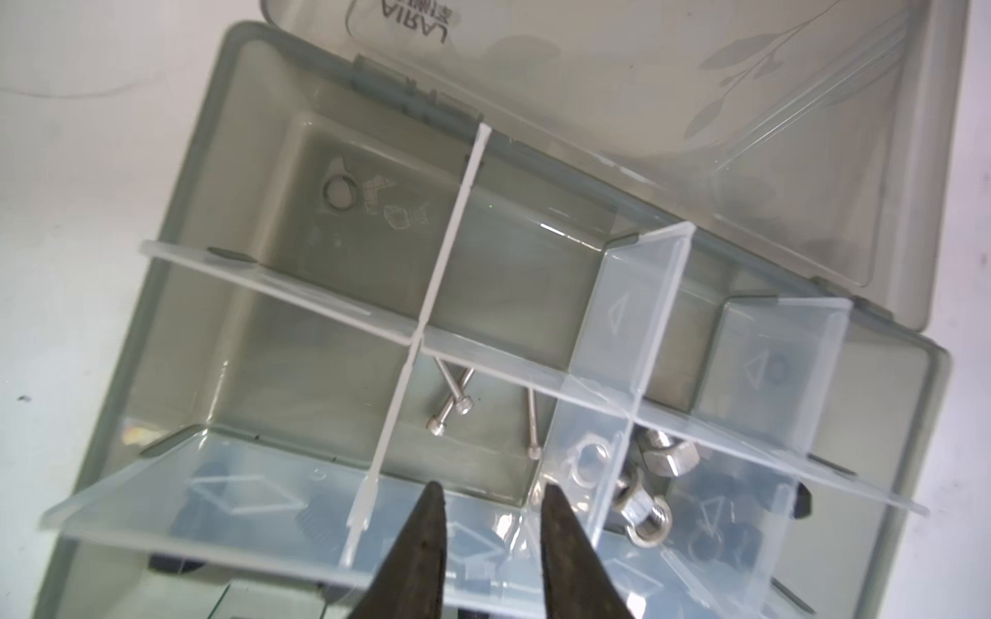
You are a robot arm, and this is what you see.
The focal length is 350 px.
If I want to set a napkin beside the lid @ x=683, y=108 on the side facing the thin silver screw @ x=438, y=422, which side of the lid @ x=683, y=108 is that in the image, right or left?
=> left
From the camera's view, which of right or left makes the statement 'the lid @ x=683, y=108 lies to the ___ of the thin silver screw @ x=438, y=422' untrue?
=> left
